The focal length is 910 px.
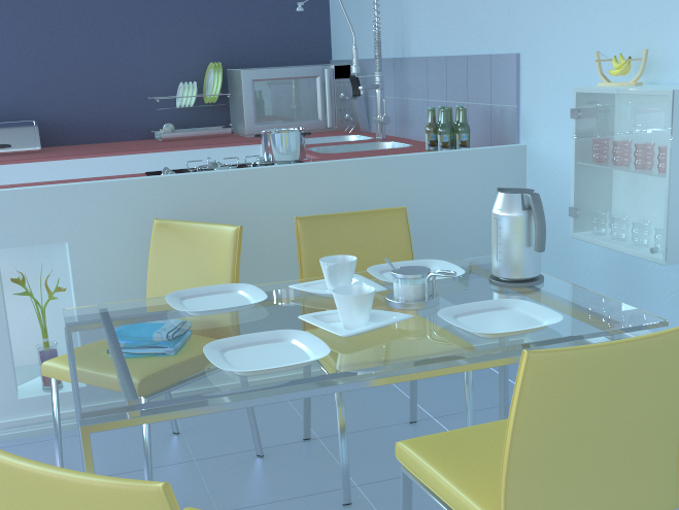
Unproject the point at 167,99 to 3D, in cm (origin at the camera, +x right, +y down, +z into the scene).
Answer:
(-94, -85, 505)

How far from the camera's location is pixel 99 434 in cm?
293

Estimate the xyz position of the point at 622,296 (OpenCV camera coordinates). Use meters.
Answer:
(0.89, 0.13, 2.86)

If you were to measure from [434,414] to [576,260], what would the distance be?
2.34 feet

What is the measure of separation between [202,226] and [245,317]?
26.8 inches

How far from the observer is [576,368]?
1.41m

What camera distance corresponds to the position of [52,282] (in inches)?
127

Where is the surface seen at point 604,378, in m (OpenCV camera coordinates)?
(0.42, 0.20, 1.44)

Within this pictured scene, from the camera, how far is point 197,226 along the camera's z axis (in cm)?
266

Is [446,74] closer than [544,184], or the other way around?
[544,184]

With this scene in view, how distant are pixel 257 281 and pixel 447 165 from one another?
2.59 feet

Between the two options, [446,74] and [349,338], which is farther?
[446,74]

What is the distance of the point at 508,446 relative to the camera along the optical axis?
1.46 meters

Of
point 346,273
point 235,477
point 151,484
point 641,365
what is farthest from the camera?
point 235,477

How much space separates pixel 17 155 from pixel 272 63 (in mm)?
1506

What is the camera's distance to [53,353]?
294 centimetres

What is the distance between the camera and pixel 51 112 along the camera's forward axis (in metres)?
4.87

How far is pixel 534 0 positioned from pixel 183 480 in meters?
1.97

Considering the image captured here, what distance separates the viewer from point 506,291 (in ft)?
7.07

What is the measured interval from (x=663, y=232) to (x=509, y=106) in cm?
112

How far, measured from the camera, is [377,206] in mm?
3190

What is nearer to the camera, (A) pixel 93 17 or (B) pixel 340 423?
(B) pixel 340 423

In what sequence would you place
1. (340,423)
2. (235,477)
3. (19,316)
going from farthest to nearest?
(19,316) → (235,477) → (340,423)
